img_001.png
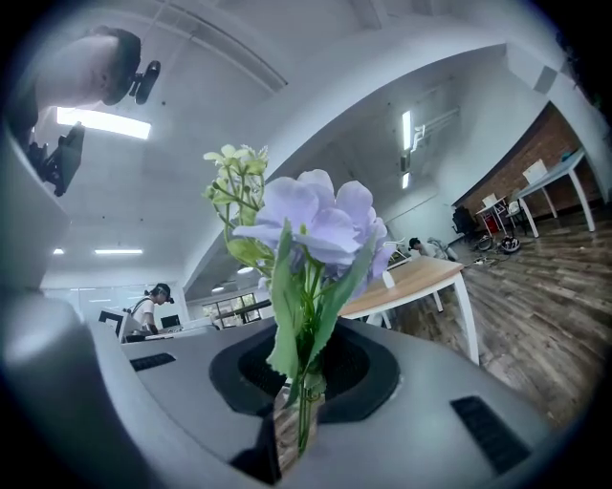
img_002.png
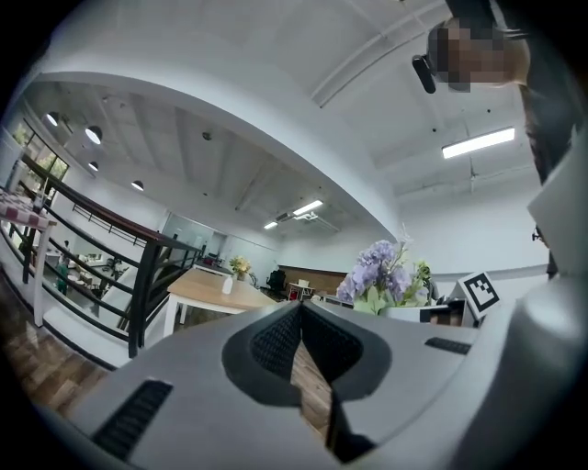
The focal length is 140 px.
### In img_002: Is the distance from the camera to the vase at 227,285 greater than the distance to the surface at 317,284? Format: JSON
{"answer": false}

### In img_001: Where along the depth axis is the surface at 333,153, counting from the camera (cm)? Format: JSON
{"answer_cm": 314}

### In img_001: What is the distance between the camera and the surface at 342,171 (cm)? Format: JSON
{"answer_cm": 390}

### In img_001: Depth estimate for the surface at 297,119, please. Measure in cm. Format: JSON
{"answer_cm": 127}

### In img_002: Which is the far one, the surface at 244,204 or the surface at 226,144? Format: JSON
{"answer": "surface at 244,204"}

